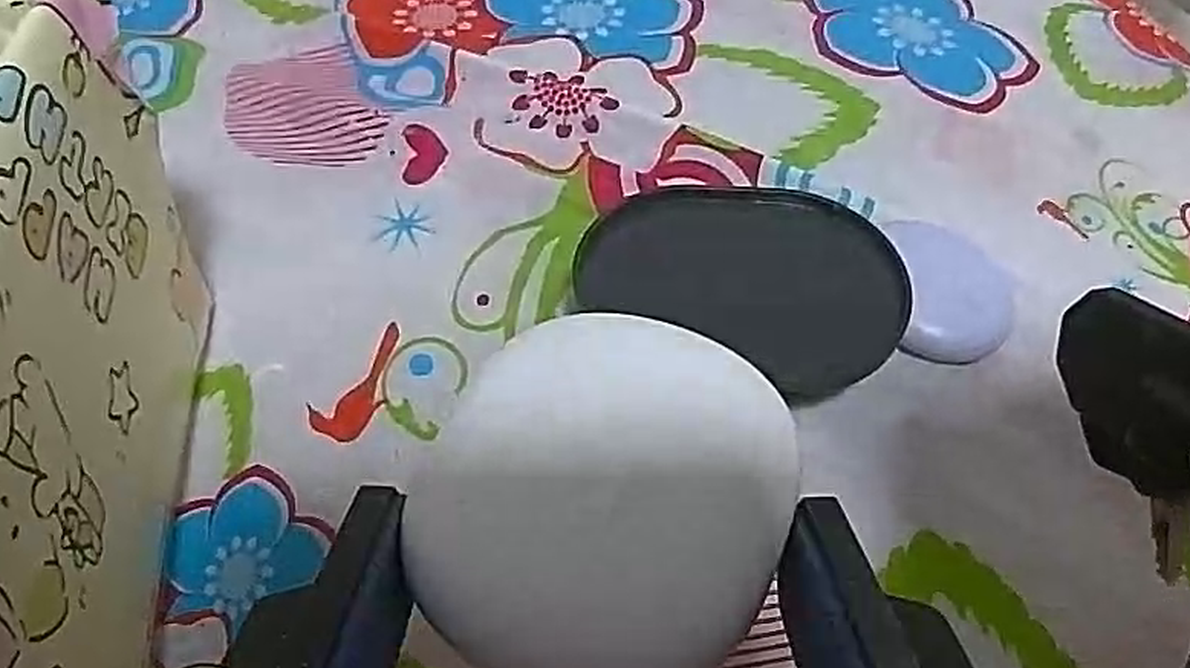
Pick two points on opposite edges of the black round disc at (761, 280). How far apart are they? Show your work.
Real size ≈ 7.4 cm
Opposite edges: (603, 212), (902, 342)
Size in pixels = √((902 − 603)² + (342 − 212)²) = 326 px
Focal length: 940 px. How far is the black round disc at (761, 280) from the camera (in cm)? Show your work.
Distance = focal length × real size / size in pixels = 940 × 7.4 / 326 = 21.3 cm
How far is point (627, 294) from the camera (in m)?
0.206
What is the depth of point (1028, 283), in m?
0.226
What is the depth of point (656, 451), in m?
0.111
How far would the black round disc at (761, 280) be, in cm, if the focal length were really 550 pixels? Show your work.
Distance = focal length × real size / size in pixels = 550 × 7.4 / 326 = 12.5 cm
